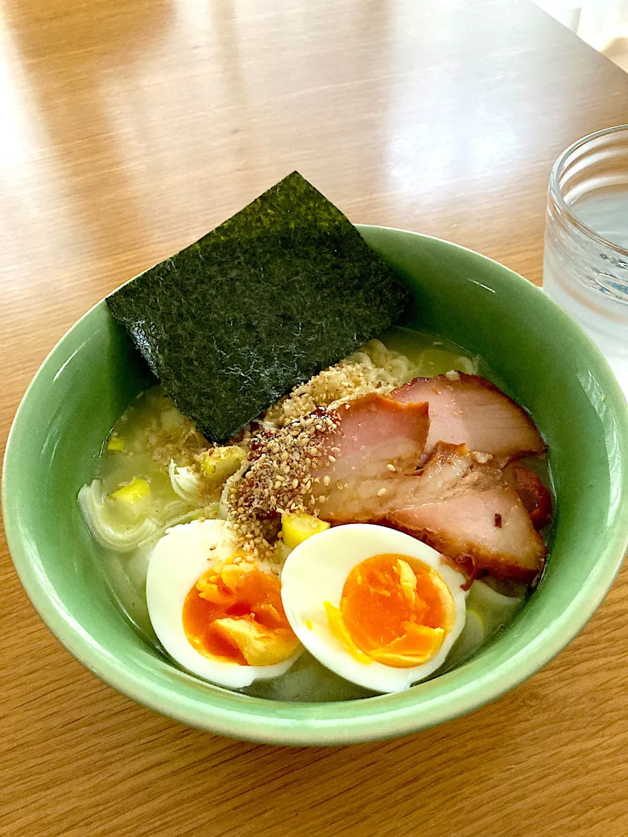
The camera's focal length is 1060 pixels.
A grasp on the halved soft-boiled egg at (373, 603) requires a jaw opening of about 0.043 metres.
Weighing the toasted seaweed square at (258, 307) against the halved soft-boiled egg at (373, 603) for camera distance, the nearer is the halved soft-boiled egg.
